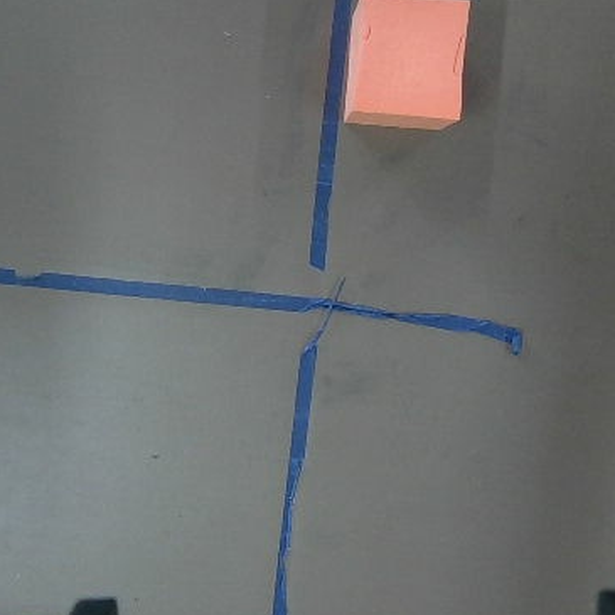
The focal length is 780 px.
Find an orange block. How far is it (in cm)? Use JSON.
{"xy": [405, 59], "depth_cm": 42.1}
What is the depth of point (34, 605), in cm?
53.7
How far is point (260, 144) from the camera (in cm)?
48.7
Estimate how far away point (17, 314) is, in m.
0.504
